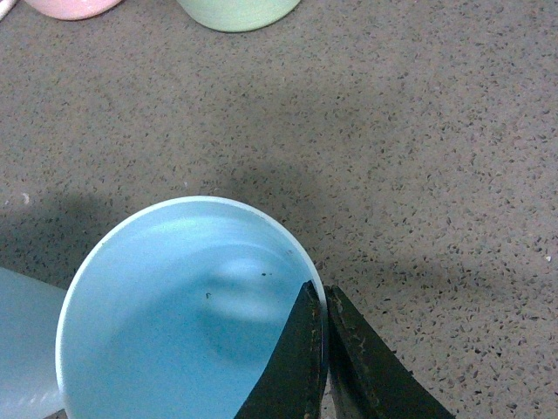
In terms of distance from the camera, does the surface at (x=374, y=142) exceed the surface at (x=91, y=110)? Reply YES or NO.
NO

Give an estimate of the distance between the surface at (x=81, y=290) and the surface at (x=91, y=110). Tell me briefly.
They're about 17.4 cm apart.

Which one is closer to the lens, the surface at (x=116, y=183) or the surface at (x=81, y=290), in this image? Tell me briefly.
The surface at (x=81, y=290), it seems.

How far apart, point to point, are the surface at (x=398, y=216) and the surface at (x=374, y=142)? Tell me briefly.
It's about 4.5 cm.

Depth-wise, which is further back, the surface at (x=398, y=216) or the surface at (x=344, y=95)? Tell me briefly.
The surface at (x=344, y=95) is further.

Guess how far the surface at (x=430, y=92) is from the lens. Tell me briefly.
The surface at (x=430, y=92) sits about 20.4 cm away.

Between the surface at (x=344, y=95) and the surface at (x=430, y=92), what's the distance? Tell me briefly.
Just about 5.0 cm.

